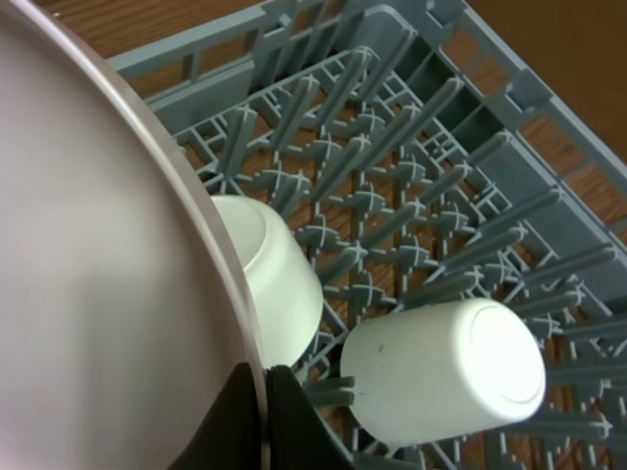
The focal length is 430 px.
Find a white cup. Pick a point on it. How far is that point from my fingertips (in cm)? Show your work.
Where the fingertips would meet: pixel (260, 389), depth ≈ 9.5 cm
White cup: pixel (443, 363), depth ≈ 19.7 cm
Ahead = object depth - fingertip depth = 19.7 - 9.5 = 10.2 cm
Right of the fingertips ≈ 8.5 cm
Down from the fingertips ≈ 2.6 cm
Distance = √(ahead² + right² + down²) = √(10.2² + 8.5² + 2.6²) = 13.5 cm
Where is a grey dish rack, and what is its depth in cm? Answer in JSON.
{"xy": [293, 115], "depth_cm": 30.6}
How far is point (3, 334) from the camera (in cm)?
11.7
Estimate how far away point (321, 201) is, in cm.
33.9
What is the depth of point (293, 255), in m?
0.202
